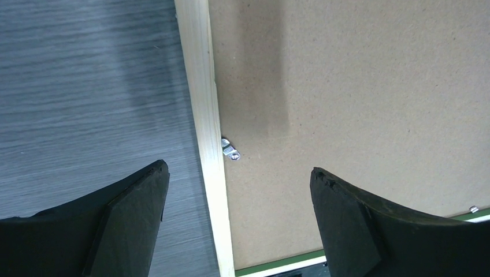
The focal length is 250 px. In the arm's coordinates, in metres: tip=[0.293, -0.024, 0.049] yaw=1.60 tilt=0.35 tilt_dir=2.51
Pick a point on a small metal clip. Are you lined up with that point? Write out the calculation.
Small metal clip: pixel (230, 151)
Going straight down, the gripper lands at: (229, 136)
Gap right in the image ≈ 0.001 m
Gap up in the image ≈ -0.012 m
Image right, in the arm's axes = (cos(yaw), sin(yaw)) = (cos(1.60), sin(1.60)) = (-0.029, 1.000)
Image up, in the arm's axes = (-sin(yaw), cos(yaw)) = (-1.000, -0.029)
Move = gap right × image right + gap up × image up = 0.001 × (-0.029, 1.000) + (-0.012) × (-1.000, -0.029) = (0.012, 0.001) m
Target = tip + move = (0.293, -0.024) + (0.012, 0.001) = (0.305, -0.023) m
Distance to move = √(0.012² + 0.001²) = 0.012 m
Lined up (within 0.02 m)? 0.012 < 0.02, so yes
